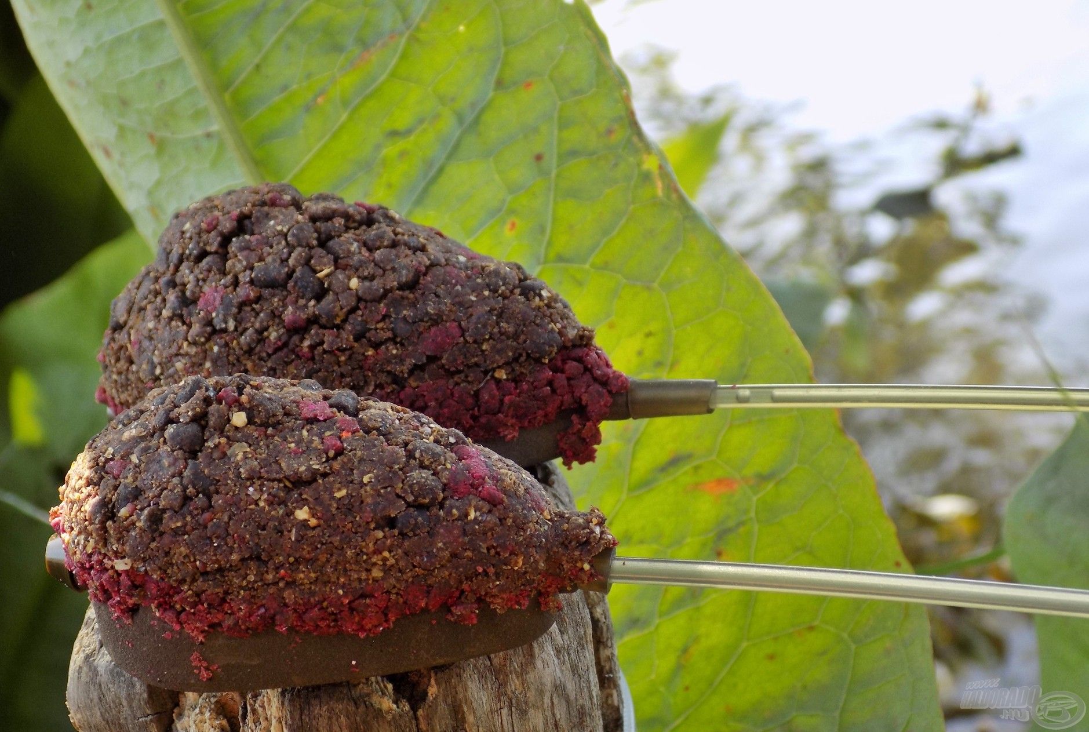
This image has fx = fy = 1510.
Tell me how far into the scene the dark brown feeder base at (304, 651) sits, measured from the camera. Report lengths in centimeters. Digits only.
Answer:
16.1
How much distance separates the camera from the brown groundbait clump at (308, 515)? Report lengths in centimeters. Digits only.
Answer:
15.9
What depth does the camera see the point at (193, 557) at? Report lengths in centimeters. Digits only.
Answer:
15.9
